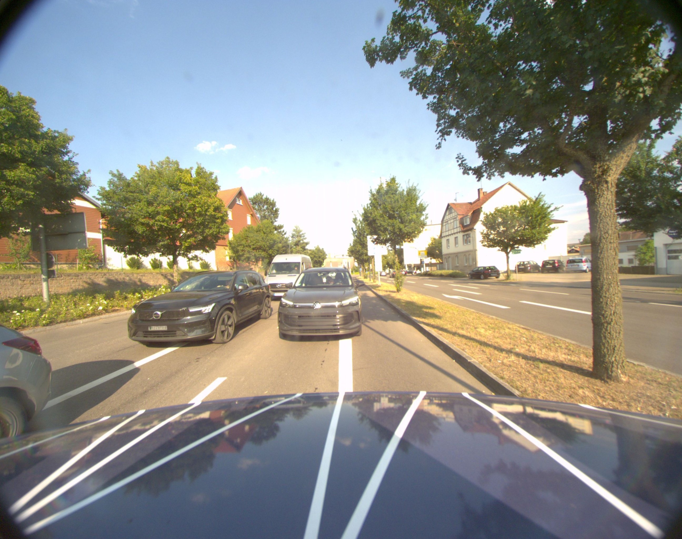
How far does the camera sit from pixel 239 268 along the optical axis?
118 ft

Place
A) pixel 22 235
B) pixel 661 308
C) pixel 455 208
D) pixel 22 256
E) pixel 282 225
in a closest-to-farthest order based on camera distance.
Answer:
1. pixel 661 308
2. pixel 22 235
3. pixel 22 256
4. pixel 455 208
5. pixel 282 225

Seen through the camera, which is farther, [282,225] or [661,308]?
[282,225]

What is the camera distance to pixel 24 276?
14.3 metres

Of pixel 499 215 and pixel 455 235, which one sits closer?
pixel 499 215

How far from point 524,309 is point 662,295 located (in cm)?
804

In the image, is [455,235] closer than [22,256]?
No

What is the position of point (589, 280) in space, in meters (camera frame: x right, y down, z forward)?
(18.70, 0.65, 18.14)

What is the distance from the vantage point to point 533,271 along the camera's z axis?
93.8 ft

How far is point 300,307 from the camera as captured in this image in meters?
4.80

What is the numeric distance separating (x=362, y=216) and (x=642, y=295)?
44.6 feet

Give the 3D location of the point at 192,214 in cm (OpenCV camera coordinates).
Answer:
(-944, -360, 1510)

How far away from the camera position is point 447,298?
486 inches

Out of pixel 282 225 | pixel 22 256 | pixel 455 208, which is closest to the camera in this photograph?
pixel 22 256

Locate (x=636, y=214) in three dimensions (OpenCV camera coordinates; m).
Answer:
(14.82, -2.91, 12.07)

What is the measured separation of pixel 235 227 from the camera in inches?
1403

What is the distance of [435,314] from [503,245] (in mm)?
18884

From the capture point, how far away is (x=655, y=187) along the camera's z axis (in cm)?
1177

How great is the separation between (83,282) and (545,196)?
1422 inches

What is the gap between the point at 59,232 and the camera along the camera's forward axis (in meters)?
9.34

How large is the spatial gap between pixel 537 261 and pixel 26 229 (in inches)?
1786

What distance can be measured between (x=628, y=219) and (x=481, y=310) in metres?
11.3

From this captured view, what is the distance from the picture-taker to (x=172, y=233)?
14757 millimetres
